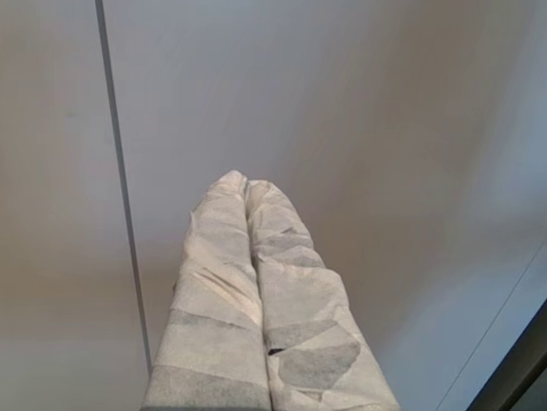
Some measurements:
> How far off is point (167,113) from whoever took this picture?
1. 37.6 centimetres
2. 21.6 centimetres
1
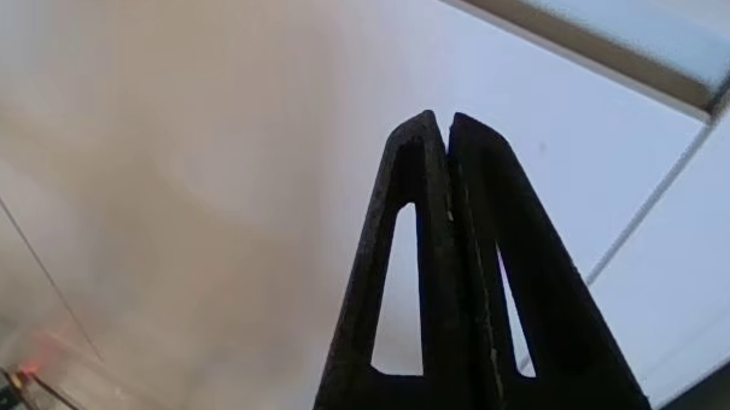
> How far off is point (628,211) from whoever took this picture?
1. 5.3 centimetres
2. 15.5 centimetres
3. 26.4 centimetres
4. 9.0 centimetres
3
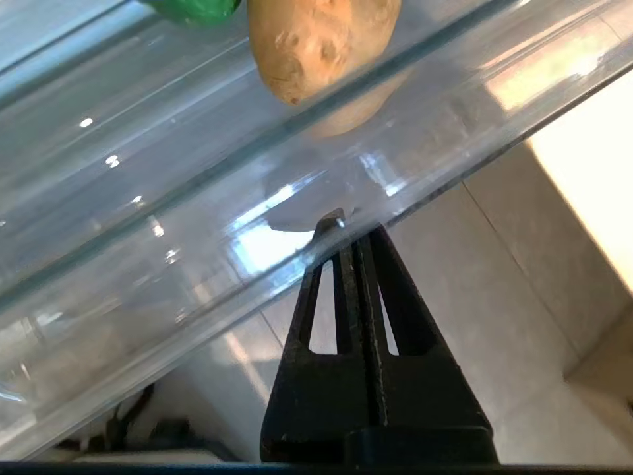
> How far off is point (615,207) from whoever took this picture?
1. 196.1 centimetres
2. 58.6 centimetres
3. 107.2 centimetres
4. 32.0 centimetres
3
